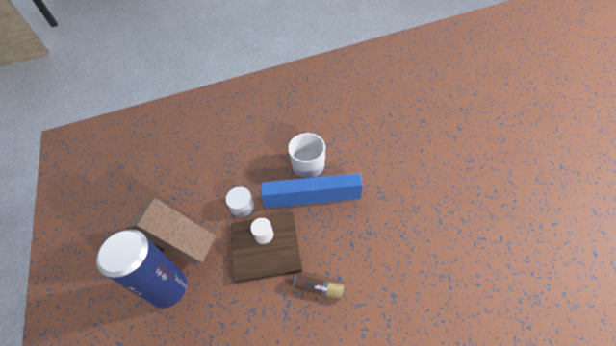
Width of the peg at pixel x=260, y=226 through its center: 2.7 centimeters
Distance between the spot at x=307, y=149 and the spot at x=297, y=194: 10.3 centimeters
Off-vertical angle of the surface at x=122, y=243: 90 degrees
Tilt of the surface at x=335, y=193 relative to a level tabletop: 90 degrees
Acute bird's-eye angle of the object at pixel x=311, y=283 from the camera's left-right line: 14 degrees
